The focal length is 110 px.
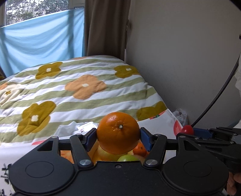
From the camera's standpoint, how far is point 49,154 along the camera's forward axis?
0.201ft

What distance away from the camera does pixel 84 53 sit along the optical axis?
128.8cm

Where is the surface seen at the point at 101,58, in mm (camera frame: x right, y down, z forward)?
(-183, -502, 1132)

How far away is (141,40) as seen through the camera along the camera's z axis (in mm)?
1003

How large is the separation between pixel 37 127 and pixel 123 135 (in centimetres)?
59.5

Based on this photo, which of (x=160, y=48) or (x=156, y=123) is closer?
(x=156, y=123)

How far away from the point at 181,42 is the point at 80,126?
33.55 inches

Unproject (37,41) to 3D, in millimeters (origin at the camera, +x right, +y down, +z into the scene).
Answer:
(-972, -763, 919)

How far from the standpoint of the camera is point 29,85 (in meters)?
0.72

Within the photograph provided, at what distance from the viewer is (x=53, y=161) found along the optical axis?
0.06m

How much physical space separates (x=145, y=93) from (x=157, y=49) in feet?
1.49

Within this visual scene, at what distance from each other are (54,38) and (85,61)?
599 mm

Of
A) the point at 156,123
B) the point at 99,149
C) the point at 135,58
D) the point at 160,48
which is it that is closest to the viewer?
the point at 99,149

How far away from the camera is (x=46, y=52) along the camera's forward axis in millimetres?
1080

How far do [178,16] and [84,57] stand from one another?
0.97 metres

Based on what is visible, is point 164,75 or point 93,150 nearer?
point 93,150

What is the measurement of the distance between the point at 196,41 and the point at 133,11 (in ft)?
2.66

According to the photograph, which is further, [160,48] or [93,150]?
[160,48]

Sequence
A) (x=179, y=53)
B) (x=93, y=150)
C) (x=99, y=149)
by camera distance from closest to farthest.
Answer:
(x=99, y=149) → (x=93, y=150) → (x=179, y=53)

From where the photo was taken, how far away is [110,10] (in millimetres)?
922

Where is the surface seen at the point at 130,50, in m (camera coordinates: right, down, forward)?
(0.144, -0.639, 1.226)

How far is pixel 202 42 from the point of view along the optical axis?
48.3 centimetres

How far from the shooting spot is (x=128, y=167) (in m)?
0.06
